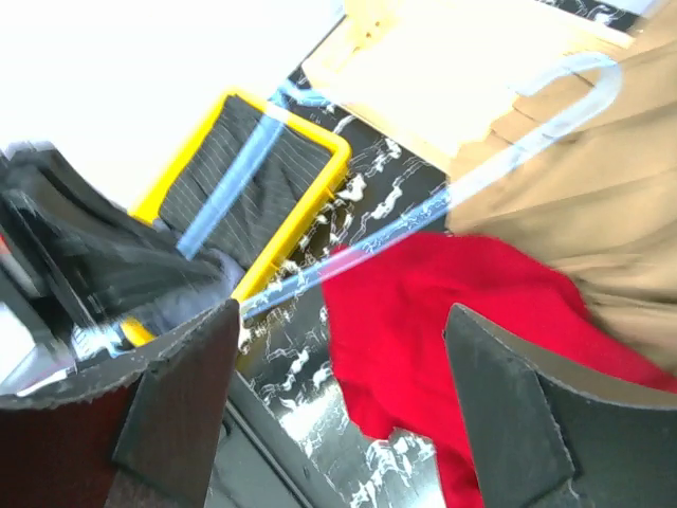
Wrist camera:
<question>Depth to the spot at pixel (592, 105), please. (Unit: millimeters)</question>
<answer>roughly 386 millimeters</answer>
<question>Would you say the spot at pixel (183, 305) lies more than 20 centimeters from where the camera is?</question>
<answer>yes</answer>
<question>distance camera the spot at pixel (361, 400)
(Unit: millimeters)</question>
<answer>roughly 465 millimeters</answer>
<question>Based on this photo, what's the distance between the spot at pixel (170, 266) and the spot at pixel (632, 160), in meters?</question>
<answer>roughly 0.388 meters</answer>
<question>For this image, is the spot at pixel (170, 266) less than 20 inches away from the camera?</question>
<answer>yes</answer>
